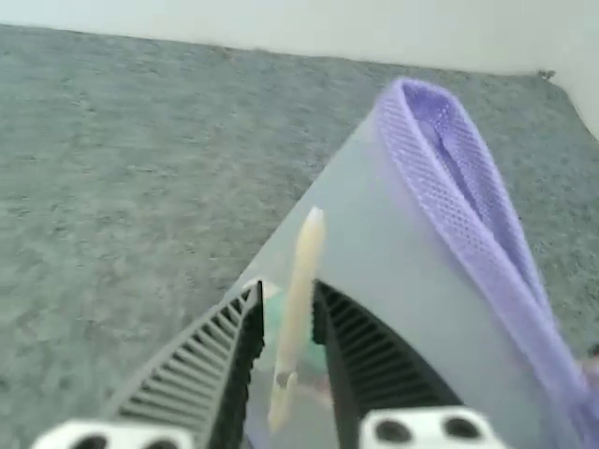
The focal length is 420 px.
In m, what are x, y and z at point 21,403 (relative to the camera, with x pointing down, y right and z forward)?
(0.095, -0.148, 0.225)

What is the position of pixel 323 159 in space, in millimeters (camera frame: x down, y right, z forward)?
(-64, 25, 411)

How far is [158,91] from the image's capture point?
38.9 cm

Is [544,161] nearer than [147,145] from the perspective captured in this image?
No

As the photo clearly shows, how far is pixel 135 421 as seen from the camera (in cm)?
7.6

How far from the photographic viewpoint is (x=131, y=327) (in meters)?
0.27

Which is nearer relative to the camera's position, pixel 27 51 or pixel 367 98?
pixel 27 51

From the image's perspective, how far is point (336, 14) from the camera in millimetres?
468

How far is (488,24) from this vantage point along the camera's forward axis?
1.781ft

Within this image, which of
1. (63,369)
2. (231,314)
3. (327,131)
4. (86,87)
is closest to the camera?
(231,314)

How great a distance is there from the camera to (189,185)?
341 millimetres

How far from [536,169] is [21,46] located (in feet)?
1.83

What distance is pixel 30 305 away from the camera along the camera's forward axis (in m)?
0.25

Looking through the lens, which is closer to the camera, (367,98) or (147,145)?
(147,145)

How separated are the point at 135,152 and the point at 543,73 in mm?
609

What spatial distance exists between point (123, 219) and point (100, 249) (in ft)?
0.09

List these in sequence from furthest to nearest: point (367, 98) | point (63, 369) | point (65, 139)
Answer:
point (367, 98), point (65, 139), point (63, 369)

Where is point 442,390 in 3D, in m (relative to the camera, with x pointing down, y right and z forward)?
(0.035, 0.030, 0.089)

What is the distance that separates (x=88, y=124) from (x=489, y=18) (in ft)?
1.60

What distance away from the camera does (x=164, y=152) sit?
351 mm

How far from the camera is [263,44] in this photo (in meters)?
0.47

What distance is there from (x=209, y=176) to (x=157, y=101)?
0.09 meters

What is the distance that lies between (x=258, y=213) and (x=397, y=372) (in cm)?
26.3
